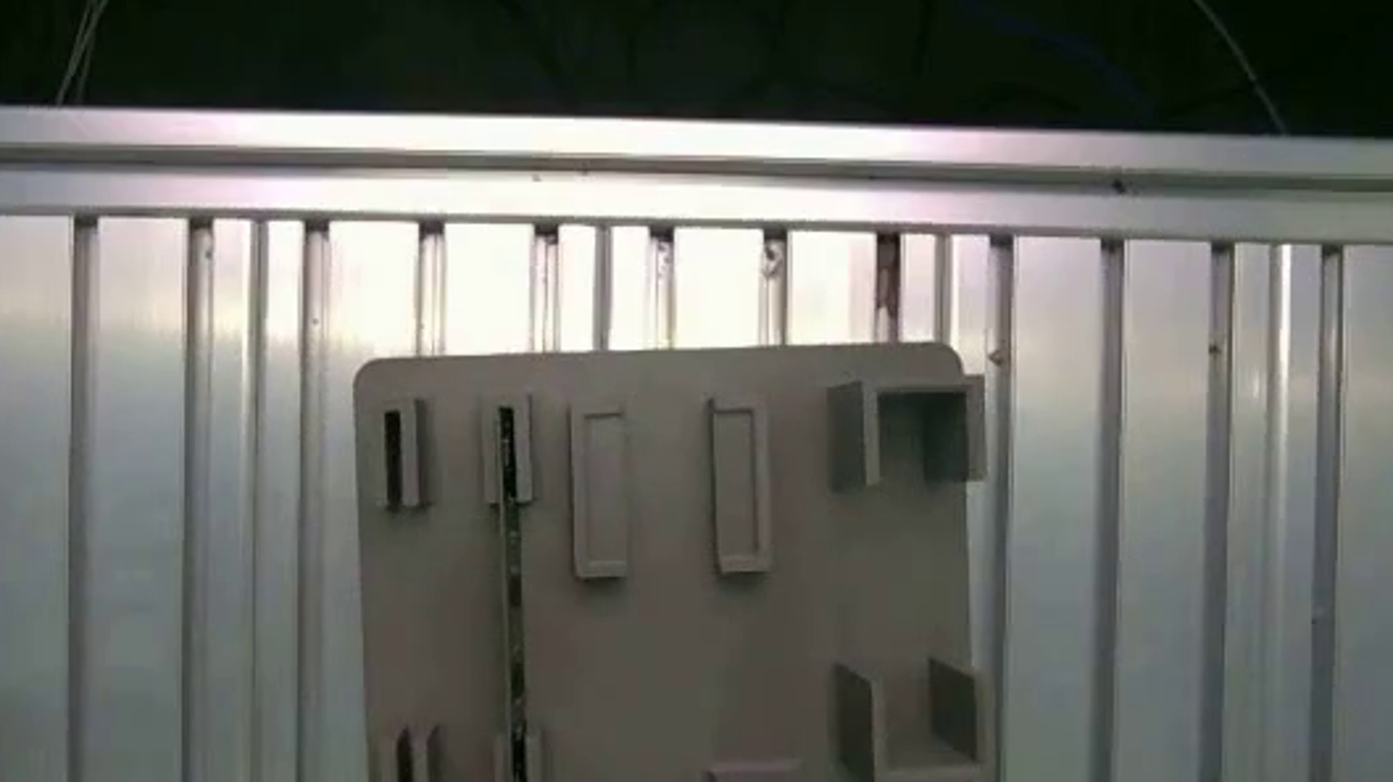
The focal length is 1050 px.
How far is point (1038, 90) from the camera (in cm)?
119.7
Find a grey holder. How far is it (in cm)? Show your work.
Position in the image: (707, 633)
Edge pixels: (366, 672), (966, 654)
Size in the image = sqrt((966 - 366)**2 + (672 - 654)**2) = 600 px
Physical size ~ 20.5 cm
Depth = focal length * physical size / size in the image = 1050 * 20.5 / 600 = 35.9 cm
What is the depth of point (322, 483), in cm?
36.2
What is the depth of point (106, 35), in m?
1.176
